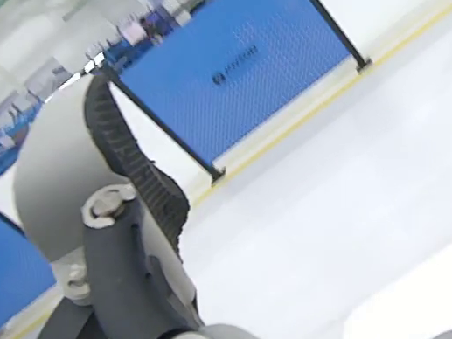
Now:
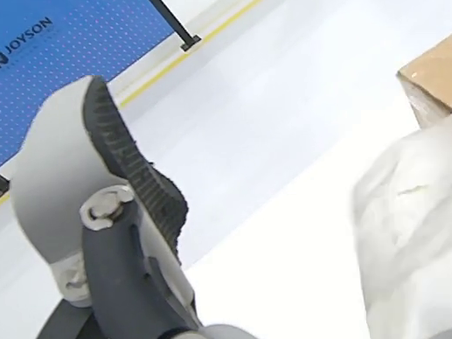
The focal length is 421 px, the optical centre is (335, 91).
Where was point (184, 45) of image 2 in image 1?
[358, 68]
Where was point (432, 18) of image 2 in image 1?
out of view
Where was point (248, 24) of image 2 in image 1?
[416, 51]
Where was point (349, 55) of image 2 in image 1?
out of view
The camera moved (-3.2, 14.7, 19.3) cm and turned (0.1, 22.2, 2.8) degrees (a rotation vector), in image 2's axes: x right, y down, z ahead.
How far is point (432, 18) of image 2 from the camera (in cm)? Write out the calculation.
Same point in image 1: out of view, so can't triangulate
Depth ≈ 172.2 cm
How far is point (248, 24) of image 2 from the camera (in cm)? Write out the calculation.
Same point in image 1: (416, 51)
Lens distortion: small
Corrected for the turn = (416, 51) rotated by (-0.1, -22.2, -2.8) degrees = (249, 52)
Disparity in y = 52 - 24 = 28 px
Pixels from centre = 52 - 91 = -39 px
Depth = (focal length · move down - pixels from centre · move ahead) / disparity = (421 · 14.7 - (-39) · 19.3) / 28 = (6188.7 - (-752.7)) / 28 = 6941.4 / 28 = 247.9 cm
